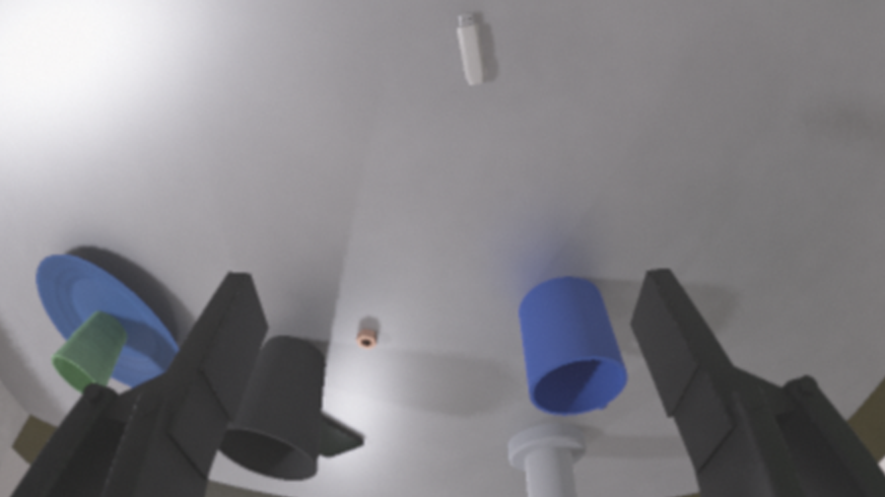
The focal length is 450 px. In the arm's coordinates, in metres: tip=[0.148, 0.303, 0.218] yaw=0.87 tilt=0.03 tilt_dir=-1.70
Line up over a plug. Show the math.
Plug: at (472, 50)
Spot straight below the gripper: (456, 88)
Offset right in the image ≈ 0.008 m
Offset up in the image ≈ 0.024 m
Image right, in the arm's axes = (cos(yaw), sin(yaw)) = (cos(0.87), sin(0.87)) = (0.645, 0.764)
Image up, in the arm's axes = (-sin(yaw), cos(yaw)) = (-0.764, 0.645)
Move = offset right × image right + offset up × image up = 0.008 × (0.645, 0.764) + 0.024 × (-0.764, 0.645) = (-0.013, 0.022) m
Goal = tip + move = (0.148, 0.303) + (-0.013, 0.022) = (0.135, 0.325) m
Length of the move = √((-0.013)² + 0.022²) = 0.026 m
Lined up before the move (within 0.02 m)? 0.026 ≥ 0.02, so no
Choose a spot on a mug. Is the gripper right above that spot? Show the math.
Mug: at (568, 336)
Spot straight below the gripper: (456, 88)
Offset right in the image ≈ 0.075 m
Offset up in the image ≈ -0.146 m
Image right, in the arm's axes = (cos(yaw), sin(yaw)) = (cos(0.87), sin(0.87)) = (0.645, 0.764)
Image up, in the arm's axes = (-sin(yaw), cos(yaw)) = (-0.764, 0.645)
Move = offset right × image right + offset up × image up = 0.075 × (0.645, 0.764) + (-0.146) × (-0.764, 0.645) = (0.160, -0.037) m
Goal = tip + move = (0.148, 0.303) + (0.160, -0.037) = (0.308, 0.266) m
Length of the move = √(0.160² + (-0.037)²) = 0.164 m
Lined up (within 0.02 m)? 0.164 ≥ 0.02, so no
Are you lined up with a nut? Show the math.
Nut: at (367, 340)
Spot straight below the gripper: (456, 88)
Offset right in the image ≈ -0.077 m
Offset up in the image ≈ -0.217 m
Image right, in the arm's axes = (cos(yaw), sin(yaw)) = (cos(0.87), sin(0.87)) = (0.645, 0.764)
Image up, in the arm's axes = (-sin(yaw), cos(yaw)) = (-0.764, 0.645)
Move = offset right × image right + offset up × image up = -0.077 × (0.645, 0.764) + (-0.217) × (-0.764, 0.645) = (0.116, -0.199) m
Goal = tip + move = (0.148, 0.303) + (0.116, -0.199) = (0.264, 0.104) m
Length of the move = √(0.116² + (-0.199)²) = 0.230 m
Lined up (within 0.02 m)? 0.230 ≥ 0.02, so no
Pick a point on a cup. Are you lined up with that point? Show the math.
Cup: at (280, 413)
Spot straight below the gripper: (456, 88)
Offset right in the image ≈ -0.132 m
Offset up in the image ≈ -0.213 m
Image right, in the arm's axes = (cos(yaw), sin(yaw)) = (cos(0.87), sin(0.87)) = (0.645, 0.764)
Image up, in the arm's axes = (-sin(yaw), cos(yaw)) = (-0.764, 0.645)
Move = offset right × image right + offset up × image up = -0.132 × (0.645, 0.764) + (-0.213) × (-0.764, 0.645) = (0.078, -0.238) m
Goal = tip + move = (0.148, 0.303) + (0.078, -0.238) = (0.226, 0.065) m
Length of the move = √(0.078² + (-0.238)²) = 0.250 m
Lined up (within 0.02 m)? 0.250 ≥ 0.02, so no
